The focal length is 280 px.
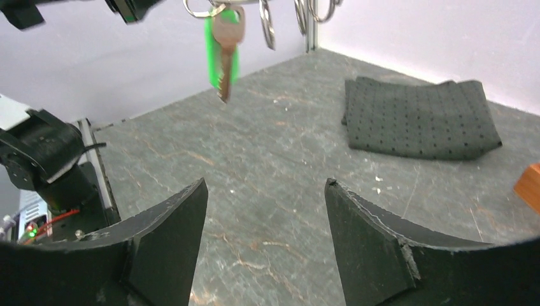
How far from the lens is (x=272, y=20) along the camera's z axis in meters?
0.840

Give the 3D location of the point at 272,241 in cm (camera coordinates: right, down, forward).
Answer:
(0.5, 11.4, 35.6)

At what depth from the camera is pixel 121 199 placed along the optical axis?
445mm

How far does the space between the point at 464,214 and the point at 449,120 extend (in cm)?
16.9

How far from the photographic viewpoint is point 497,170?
0.412 meters

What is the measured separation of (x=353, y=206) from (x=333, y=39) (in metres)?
0.880

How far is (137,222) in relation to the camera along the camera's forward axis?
87 mm

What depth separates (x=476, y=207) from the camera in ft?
1.198

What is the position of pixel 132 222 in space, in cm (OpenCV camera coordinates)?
(-4.3, 2.2, 8.8)

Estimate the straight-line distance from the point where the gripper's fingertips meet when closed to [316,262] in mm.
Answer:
220

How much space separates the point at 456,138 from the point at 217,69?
41.8 cm

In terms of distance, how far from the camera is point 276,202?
407mm

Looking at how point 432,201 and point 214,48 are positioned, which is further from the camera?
point 432,201

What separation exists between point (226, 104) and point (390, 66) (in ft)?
1.509

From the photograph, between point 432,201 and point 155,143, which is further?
point 155,143

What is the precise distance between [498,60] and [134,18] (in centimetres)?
66.7

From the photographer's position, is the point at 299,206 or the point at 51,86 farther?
the point at 51,86

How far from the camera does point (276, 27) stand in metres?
0.859

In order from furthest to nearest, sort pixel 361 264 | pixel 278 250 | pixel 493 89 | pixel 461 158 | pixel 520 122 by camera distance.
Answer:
pixel 493 89 → pixel 520 122 → pixel 461 158 → pixel 278 250 → pixel 361 264

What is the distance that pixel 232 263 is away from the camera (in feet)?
1.110

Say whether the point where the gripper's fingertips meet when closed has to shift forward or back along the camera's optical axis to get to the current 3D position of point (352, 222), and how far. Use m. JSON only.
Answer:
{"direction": "back", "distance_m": 0.048}

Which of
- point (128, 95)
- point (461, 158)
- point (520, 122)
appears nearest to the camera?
point (461, 158)

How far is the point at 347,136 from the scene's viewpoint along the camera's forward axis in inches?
20.20

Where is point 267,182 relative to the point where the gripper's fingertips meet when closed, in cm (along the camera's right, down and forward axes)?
(0.0, 2.9, 29.1)

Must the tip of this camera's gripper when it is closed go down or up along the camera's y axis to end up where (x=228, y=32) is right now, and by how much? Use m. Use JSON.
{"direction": "up", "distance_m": 0.077}

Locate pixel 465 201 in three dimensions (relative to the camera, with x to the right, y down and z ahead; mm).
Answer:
(271, 65, 375)

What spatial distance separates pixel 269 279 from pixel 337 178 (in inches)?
7.54
